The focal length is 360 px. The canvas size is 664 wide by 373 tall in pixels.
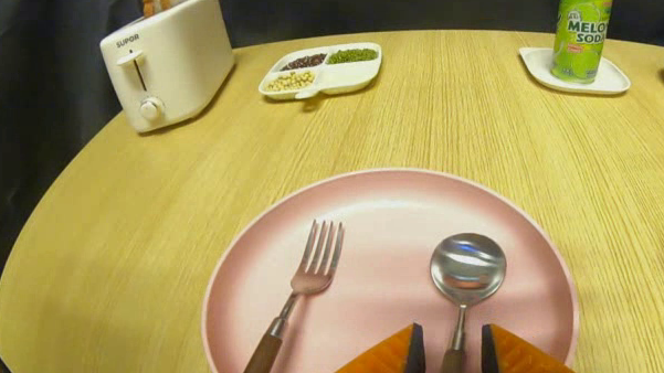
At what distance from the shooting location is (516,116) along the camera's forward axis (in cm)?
32.0

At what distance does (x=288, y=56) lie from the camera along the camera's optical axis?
51.8cm

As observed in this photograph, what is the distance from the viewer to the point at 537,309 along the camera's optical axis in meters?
0.159

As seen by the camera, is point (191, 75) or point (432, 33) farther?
point (432, 33)

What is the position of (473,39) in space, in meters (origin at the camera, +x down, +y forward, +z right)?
(-0.282, 0.515, 0.215)

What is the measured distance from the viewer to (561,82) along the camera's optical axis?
1.161 feet

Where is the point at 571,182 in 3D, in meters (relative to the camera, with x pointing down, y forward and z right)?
(-0.004, 0.235, 0.183)

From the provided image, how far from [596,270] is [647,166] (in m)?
0.146

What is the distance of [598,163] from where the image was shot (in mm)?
242

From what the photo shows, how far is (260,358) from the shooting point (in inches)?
6.47

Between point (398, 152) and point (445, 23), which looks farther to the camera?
point (445, 23)

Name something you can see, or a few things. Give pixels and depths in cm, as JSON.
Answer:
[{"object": "cream toaster", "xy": [169, 63], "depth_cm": 37.6}, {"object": "green soda bottle", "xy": [582, 18], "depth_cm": 28.0}, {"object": "divided snack dish", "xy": [320, 71], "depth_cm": 44.6}, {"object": "small white tray", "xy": [610, 82], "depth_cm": 33.4}, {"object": "pink plate", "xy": [389, 209], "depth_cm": 24.7}, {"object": "round wooden table", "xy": [621, 170], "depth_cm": 22.9}]

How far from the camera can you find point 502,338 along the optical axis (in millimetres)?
117

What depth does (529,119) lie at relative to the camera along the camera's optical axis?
31.0 centimetres

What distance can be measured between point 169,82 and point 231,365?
14.17 inches

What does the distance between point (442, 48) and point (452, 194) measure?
38.0 cm

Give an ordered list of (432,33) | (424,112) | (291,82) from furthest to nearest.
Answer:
1. (432,33)
2. (291,82)
3. (424,112)

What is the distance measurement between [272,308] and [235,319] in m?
0.025
